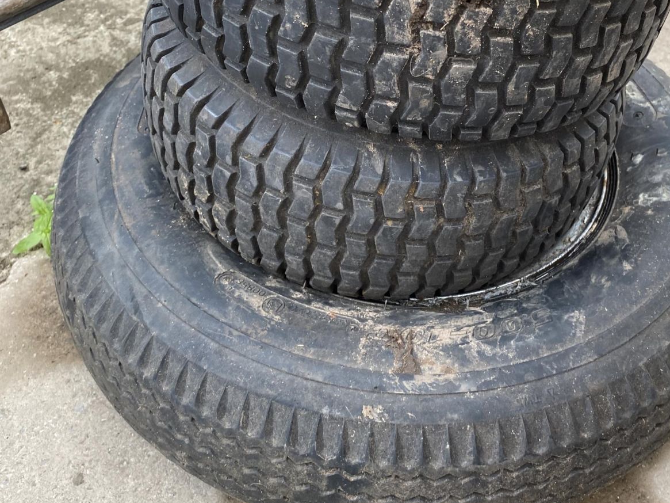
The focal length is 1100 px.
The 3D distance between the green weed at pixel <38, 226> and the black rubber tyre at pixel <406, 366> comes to 0.527 meters.
